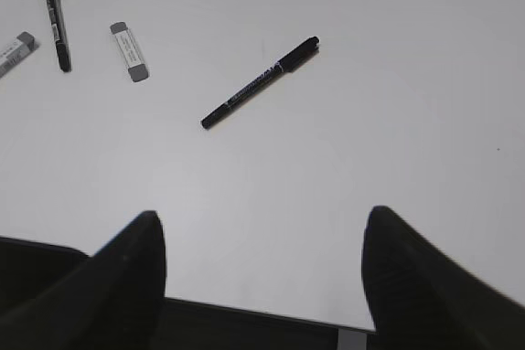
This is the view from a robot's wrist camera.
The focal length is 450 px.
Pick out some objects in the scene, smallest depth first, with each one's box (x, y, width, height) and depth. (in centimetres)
gray and white eraser: [110, 22, 39, 60]; 40.2 cm
black marker pen: [201, 37, 118, 93]; 40.6 cm

